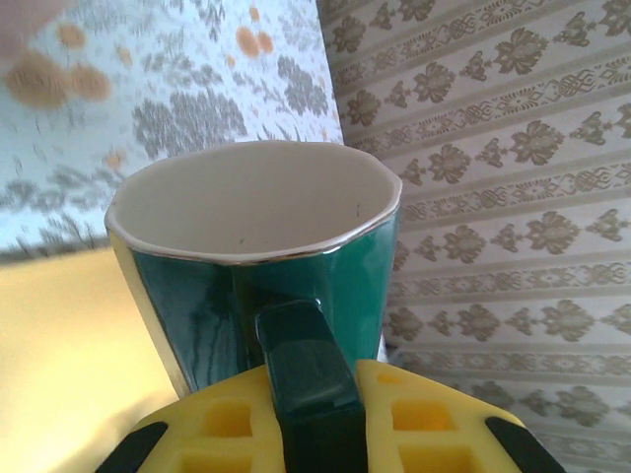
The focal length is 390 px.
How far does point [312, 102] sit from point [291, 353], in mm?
around 592mm

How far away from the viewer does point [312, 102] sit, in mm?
around 618mm

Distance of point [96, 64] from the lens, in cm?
around 33.0cm

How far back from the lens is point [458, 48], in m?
around 0.620m

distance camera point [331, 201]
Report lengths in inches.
around 5.1in

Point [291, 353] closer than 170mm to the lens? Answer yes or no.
yes

